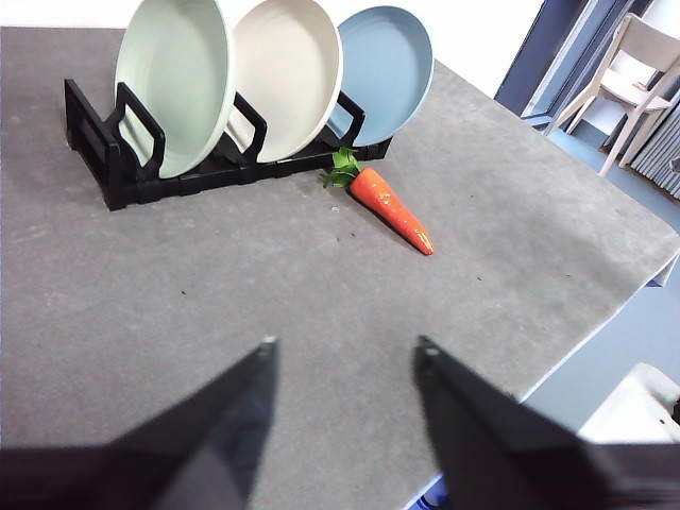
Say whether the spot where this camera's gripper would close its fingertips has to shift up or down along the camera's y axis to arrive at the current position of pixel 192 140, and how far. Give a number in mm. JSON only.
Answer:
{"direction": "up", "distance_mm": 145}

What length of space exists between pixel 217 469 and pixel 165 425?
1.2 cm

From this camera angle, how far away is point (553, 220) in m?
0.751

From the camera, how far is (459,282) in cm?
57.2

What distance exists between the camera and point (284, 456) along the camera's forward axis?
14.26 inches

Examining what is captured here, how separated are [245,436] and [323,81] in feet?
1.645

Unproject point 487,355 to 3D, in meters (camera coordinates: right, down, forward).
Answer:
(0.144, 0.103, 0.500)

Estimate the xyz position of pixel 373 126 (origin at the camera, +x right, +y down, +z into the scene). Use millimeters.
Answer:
(36, -180, 672)

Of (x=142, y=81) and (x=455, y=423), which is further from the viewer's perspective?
(x=142, y=81)

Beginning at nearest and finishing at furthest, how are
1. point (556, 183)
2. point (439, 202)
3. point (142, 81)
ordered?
point (142, 81) → point (439, 202) → point (556, 183)

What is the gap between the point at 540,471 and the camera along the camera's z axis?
0.221ft

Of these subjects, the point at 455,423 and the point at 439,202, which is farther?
the point at 439,202

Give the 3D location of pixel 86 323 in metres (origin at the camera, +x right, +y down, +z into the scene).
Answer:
(-0.211, 0.055, 0.392)

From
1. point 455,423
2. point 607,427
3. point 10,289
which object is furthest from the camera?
point 607,427

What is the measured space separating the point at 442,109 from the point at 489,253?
397 mm

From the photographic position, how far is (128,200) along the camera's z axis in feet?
1.627

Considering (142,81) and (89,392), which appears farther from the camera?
(142,81)

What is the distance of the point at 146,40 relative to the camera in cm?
52.9

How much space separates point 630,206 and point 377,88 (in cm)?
52.6

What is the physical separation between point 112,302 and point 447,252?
38.2 cm

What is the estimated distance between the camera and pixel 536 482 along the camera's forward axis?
6.8cm

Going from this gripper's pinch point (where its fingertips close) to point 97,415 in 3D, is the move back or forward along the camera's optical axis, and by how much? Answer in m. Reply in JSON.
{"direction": "forward", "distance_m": 0.210}

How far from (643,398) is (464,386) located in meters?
0.525

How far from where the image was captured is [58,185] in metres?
0.491

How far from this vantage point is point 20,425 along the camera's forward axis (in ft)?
1.063

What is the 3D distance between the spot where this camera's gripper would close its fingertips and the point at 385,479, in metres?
0.282

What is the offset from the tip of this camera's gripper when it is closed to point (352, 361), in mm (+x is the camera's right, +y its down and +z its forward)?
(4, 70, 309)
